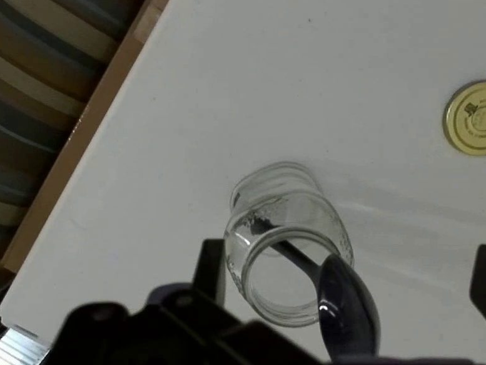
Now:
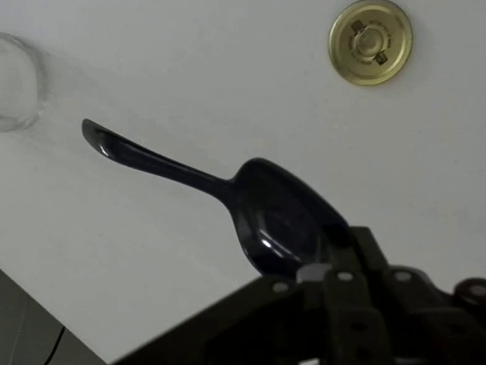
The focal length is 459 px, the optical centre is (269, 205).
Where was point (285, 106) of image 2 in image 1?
[415, 192]
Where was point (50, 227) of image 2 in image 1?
hidden
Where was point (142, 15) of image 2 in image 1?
[271, 147]
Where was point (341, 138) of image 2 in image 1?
[472, 206]
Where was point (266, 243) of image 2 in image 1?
moved
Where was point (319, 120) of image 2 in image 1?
[448, 195]
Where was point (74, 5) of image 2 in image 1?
[207, 155]
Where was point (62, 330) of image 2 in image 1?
out of view
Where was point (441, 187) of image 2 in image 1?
out of view
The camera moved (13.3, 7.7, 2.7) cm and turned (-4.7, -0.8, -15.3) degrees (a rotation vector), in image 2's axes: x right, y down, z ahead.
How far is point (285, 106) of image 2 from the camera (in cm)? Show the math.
Same point in image 1: (415, 192)
Lens distortion: small
Without the rotation = (415, 192) rotated by (4.7, 0.8, 15.3) degrees = (426, 195)
Parallax in x = 426 - 285 = 141 px
Pixels from centre = 426 - 269 = 157 px
Depth = (focal length · move right - pixels from centre · move ahead) / parallax = (459 · 13.3 - 157 · 2.7) / 141 = (6104.7 - 423.9) / 141 = 5680.8 / 141 = 40.3 cm
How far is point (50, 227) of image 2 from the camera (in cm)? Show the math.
Same point in image 1: hidden, so can't triangulate
Depth ≈ 46.3 cm
